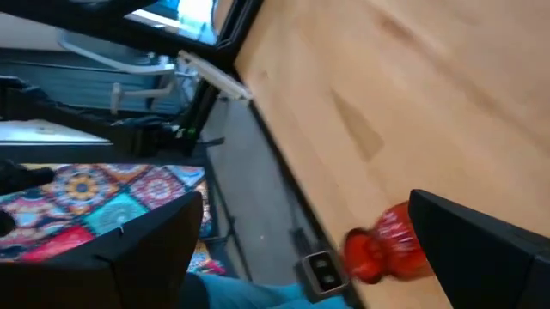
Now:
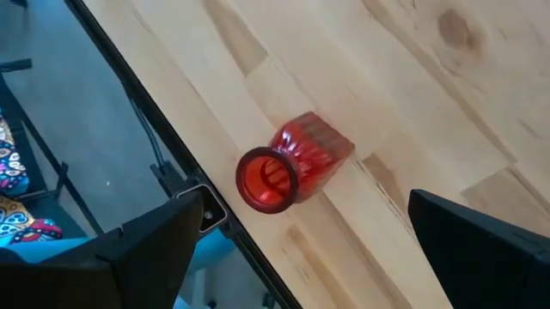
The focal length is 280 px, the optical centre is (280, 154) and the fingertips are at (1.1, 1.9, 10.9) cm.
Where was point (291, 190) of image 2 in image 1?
[385, 267]
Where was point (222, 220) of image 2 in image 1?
[340, 286]
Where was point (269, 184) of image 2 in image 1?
[371, 258]
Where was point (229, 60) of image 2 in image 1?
[353, 147]
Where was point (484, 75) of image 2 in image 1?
out of view
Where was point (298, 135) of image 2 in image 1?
[404, 217]
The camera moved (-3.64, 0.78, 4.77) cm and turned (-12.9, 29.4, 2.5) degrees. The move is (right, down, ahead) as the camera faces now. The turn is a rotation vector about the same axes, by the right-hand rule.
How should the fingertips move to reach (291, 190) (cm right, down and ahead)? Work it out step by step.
Same point in image 1: (385, 267)
Lens distortion: small
Corrected for the turn = (385, 267) rotated by (12.9, -29.4, -2.5) degrees = (237, 193)
Parallax in x = 237 - 291 = -54 px
Pixels from centre = 237 - 280 = -43 px
Depth = (focal length * move right - pixels from centre * move ahead) / parallax = (280 * (-3.64) - (-43) * 4.77) / (-54) = (-1019.2 - (-205.11)) / (-54) = -814.09 / (-54) = 15.1 cm
Right of the camera = (x - centre x) * depth / focal length = (291 - 280) * 15.1 / 280 = 0.6 cm
Down from the camera = (y - centre y) * depth / focal length = (190 - 154) * 15.1 / 280 = 1.9 cm
Offset = (right, down, depth) - fingertips = (0.6, 1.9, 15.1) - (1.1, 1.9, 10.9) = (-0.5, 0.0, 4.2) cm
Between the fingers? no
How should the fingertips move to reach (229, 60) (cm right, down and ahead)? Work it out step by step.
Same point in image 1: (353, 147)
Lens distortion: small
Corrected for the turn = (353, 147) rotated by (12.9, -29.4, -2.5) degrees = (204, 81)
Parallax in x = 204 - 229 = -25 px
Pixels from centre = 204 - 280 = -76 px
Depth = (focal length * move right - pixels from centre * move ahead) / parallax = (280 * (-3.64) - (-76) * 4.77) / (-25) = (-1019.2 - (-362.52)) / (-25) = -656.68 / (-25) = 26.3 cm
Right of the camera = (x - centre x) * depth / focal length = (229 - 280) * 26.3 / 280 = -4.8 cm
Down from the camera = (y - centre y) * depth / focal length = (60 - 154) * 26.3 / 280 = -8.8 cm
Offset = (right, down, depth) - fingertips = (-4.8, -8.8, 26.3) - (1.1, 1.9, 10.9) = (-5.9, -10.7, 15.4) cm
Between the fingers? no
